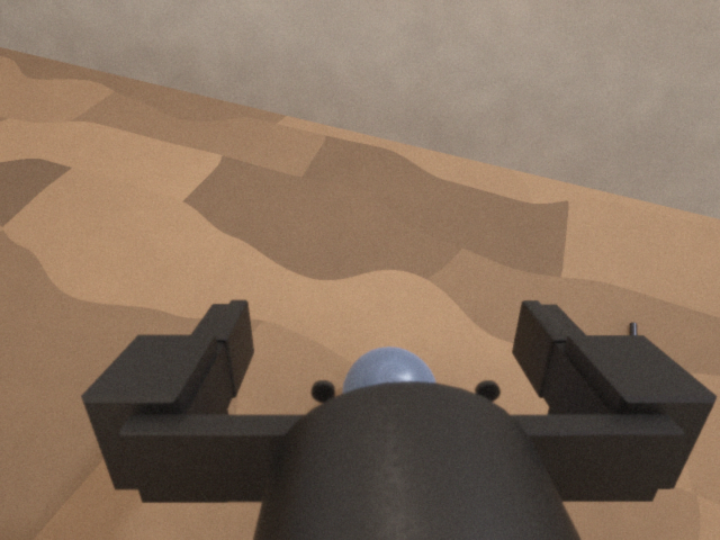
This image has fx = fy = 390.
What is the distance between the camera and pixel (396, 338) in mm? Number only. 200
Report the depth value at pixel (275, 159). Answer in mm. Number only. 290
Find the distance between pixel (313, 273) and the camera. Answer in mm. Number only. 225
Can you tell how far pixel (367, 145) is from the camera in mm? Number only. 304
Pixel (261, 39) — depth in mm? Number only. 505
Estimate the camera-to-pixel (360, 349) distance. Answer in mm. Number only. 196
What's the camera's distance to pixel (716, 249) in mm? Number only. 244
